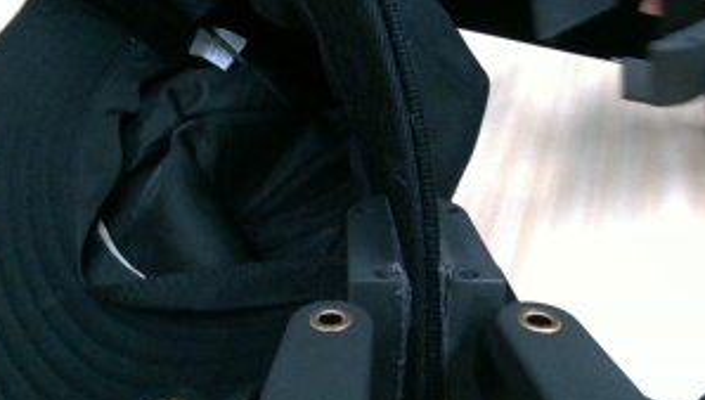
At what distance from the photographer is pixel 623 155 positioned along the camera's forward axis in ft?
0.92

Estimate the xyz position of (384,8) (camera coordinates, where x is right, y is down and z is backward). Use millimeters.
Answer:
(5, -30, -81)

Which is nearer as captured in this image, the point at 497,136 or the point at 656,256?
the point at 656,256

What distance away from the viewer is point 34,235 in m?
0.22

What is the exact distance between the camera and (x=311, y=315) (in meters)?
0.07

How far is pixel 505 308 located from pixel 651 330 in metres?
0.17

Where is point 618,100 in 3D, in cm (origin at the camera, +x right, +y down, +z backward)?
(16.4, -6.1, -31.3)

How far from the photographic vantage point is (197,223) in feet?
0.74

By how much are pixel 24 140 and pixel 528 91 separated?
0.918 feet

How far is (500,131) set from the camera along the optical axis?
0.958ft

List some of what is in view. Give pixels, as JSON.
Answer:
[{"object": "white label", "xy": [216, 43]}]

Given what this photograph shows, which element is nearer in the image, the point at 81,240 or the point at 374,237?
the point at 374,237

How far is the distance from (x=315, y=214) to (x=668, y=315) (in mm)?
158

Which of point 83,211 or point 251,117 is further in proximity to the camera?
point 251,117

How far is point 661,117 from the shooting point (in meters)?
0.30

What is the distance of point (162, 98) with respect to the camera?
26.7cm

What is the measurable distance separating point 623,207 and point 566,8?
10.0cm

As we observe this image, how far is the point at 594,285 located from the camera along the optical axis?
0.729 ft
